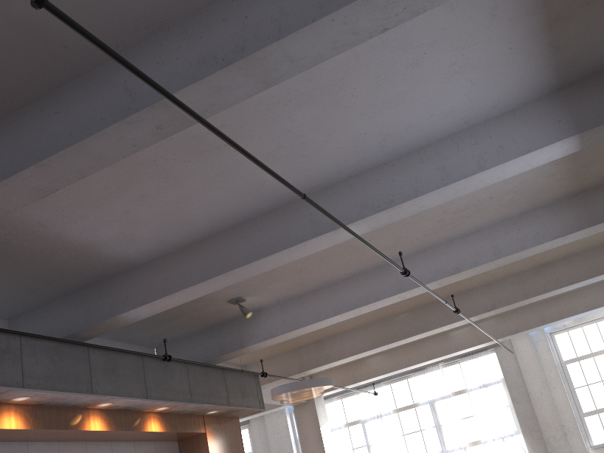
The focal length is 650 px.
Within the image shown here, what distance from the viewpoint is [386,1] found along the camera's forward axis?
3851 millimetres

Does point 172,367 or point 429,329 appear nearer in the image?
point 172,367

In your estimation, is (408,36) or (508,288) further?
(508,288)

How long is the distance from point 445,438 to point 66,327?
1163cm

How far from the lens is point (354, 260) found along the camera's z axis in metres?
9.12

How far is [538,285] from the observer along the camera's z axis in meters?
11.2

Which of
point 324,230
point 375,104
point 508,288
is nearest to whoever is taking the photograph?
point 375,104

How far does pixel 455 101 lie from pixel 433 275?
3.73 meters

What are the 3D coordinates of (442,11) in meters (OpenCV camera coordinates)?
(1.03, -1.57, 4.80)

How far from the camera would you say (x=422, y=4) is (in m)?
3.94

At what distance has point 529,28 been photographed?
518 cm

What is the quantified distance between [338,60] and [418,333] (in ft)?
25.7

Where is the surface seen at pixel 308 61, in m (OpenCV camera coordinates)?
(0.04, -1.05, 4.21)

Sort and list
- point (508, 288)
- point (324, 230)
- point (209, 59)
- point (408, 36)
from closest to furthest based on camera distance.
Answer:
1. point (209, 59)
2. point (408, 36)
3. point (324, 230)
4. point (508, 288)

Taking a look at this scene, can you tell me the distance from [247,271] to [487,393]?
11.3 m

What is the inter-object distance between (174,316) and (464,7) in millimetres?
6419

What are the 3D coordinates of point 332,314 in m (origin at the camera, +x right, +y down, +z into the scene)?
(0.46, 1.31, 9.66)

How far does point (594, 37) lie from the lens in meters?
5.47

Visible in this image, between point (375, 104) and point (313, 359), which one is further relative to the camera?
point (313, 359)

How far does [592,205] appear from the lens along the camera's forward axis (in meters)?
8.47

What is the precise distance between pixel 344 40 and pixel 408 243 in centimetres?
518

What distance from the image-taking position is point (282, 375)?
12.9 m

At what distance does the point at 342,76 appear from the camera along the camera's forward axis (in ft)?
17.2
